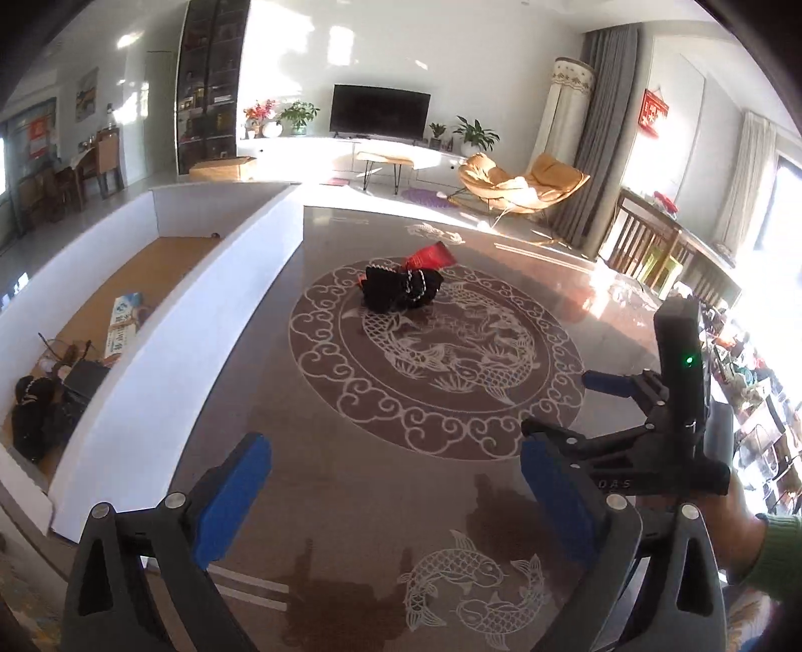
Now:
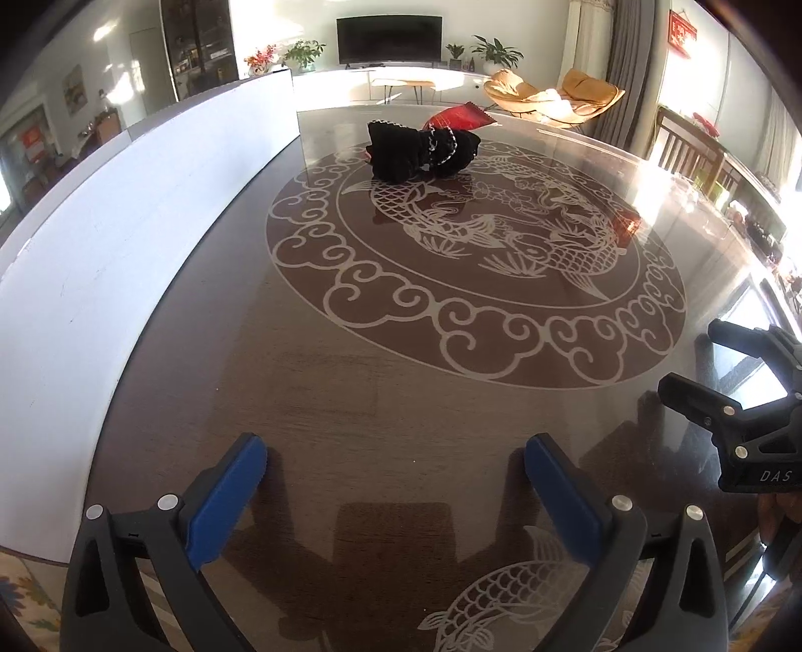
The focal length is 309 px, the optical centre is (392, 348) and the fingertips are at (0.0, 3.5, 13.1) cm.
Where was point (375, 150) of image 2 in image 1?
[368, 287]
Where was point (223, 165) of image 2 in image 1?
[255, 280]
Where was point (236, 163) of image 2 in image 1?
[260, 277]
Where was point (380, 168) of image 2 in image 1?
[370, 301]
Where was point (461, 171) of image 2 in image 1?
[426, 304]
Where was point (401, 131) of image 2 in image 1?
[388, 275]
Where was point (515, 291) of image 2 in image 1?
[451, 402]
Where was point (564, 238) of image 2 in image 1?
[492, 360]
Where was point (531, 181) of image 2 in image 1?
[477, 308]
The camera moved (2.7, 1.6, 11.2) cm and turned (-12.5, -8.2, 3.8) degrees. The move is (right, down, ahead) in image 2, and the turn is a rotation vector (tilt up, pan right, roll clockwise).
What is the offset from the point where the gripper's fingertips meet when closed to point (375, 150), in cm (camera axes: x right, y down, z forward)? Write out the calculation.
Same point in image 1: (368, 287)
Lens distortion: too large to triangulate
Estimated depth ≈ 20.6 cm
Right of the camera ≈ -1.4 cm
Down from the camera ≈ -15.5 cm
Offset = (right, down, depth) − fingertips = (-1.4, -15.5, 20.6) − (0.0, 3.5, 13.1) = (-1.4, -19.0, 7.5) cm
Between the fingers? no
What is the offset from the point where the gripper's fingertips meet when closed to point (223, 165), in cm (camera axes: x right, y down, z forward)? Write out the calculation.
Same point in image 1: (255, 280)
Lens distortion: too large to triangulate
Estimated depth ≈ 19.2 cm
Right of the camera ≈ -13.8 cm
Down from the camera ≈ -14.9 cm
Offset = (right, down, depth) − fingertips = (-13.8, -14.9, 19.2) − (0.0, 3.5, 13.1) = (-13.8, -18.4, 6.1) cm
Between the fingers? no
